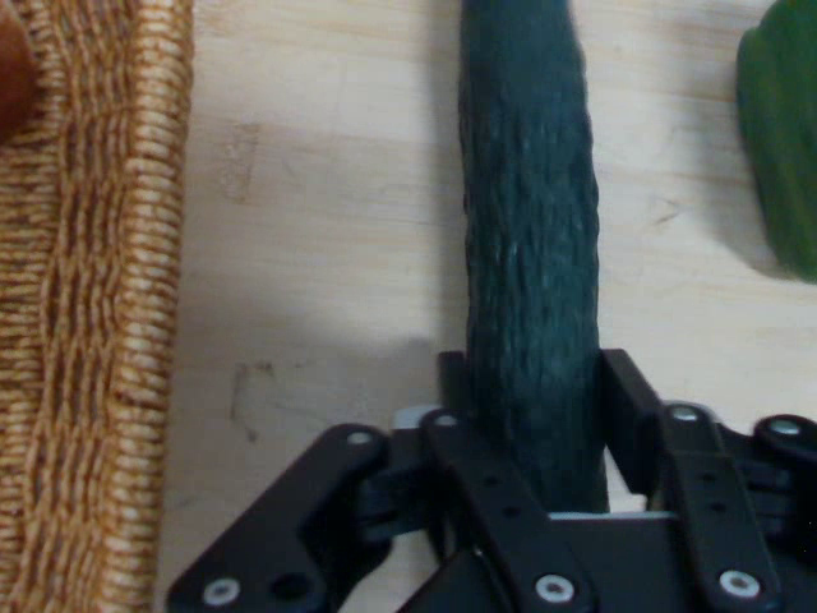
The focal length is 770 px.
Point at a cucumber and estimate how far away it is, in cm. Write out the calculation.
Location: (530, 294)
Edge pixels: (466, 257), (596, 253)
Apparent size = sqrt((596 - 466)**2 + (257 - 253)**2) = 130 px
Physical size ~ 3.1 cm
Depth = focal length * physical size / apparent size = 770 * 3.1 / 130 = 18.4 cm
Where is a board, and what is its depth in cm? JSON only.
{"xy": [333, 256], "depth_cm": 22.2}
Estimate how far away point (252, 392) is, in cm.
21.4
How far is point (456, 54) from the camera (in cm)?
23.4
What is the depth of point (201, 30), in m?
0.23
